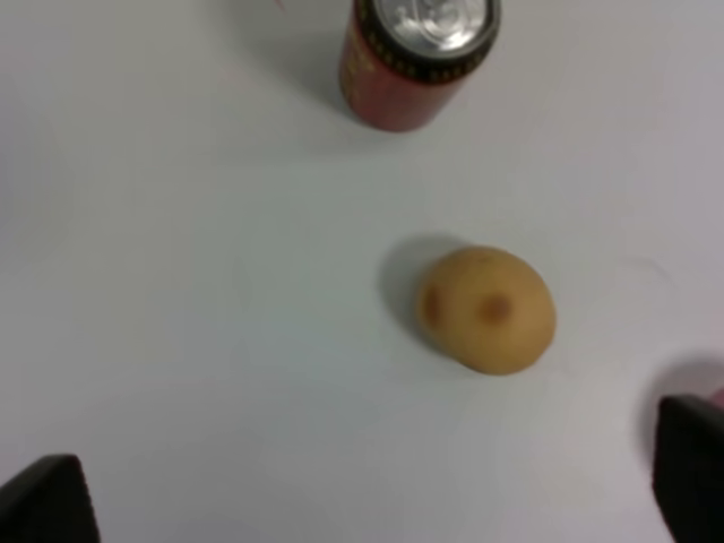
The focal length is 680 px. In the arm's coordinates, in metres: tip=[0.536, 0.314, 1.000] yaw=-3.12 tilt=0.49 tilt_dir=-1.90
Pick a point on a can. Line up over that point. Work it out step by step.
Can: pixel (411, 51)
Going straight down, the gripper lands at: (286, 355)
Gap right in the image ≈ 0.044 m
Gap up in the image ≈ 0.131 m
Image right, in the arm's axes = (cos(yaw), sin(yaw)) = (cos(-3.12), sin(-3.12)) = (-1.000, -0.022)
Image up, in the arm's axes = (-sin(yaw), cos(yaw)) = (0.022, -1.000)
Move = gap right · image right + gap up · image up = 0.044 · (-1.000, -0.022) + 0.131 · (0.022, -1.000) = (-0.041, -0.132) m
Goal = tip + move = (0.536, 0.314) + (-0.041, -0.132) = (0.495, 0.182) m
Length of the move = √((-0.041)² + (-0.132)²) = 0.138 m
Lined up already (within 0.02 m)? 0.138 ≥ 0.02, so no
